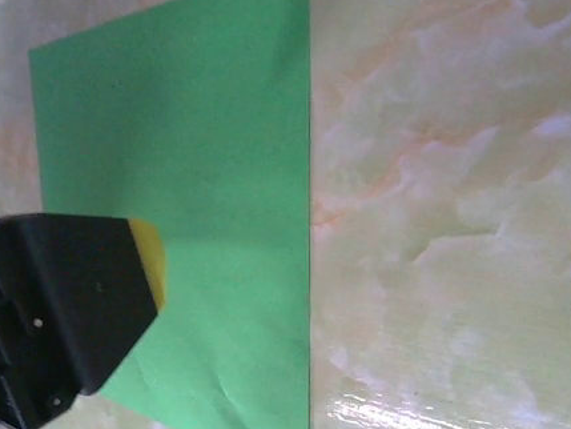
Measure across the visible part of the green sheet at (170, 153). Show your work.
True size ≈ 19.5 cm
Edge pixels: (170, 3), (170, 427)
Size in the image = 427 − 3 = 424 px
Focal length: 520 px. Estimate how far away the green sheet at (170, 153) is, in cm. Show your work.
Distance from the camera = focal length × true size ÷ size in the image = 520 × 19.5 ÷ 424 = 23.9 cm
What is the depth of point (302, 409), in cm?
20.2
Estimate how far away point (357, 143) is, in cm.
16.9
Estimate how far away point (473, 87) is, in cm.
14.2
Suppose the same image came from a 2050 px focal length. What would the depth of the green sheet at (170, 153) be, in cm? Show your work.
Distance from the camera = focal length × true size ÷ size in the image = 2050 × 19.5 ÷ 424 = 94.3 cm
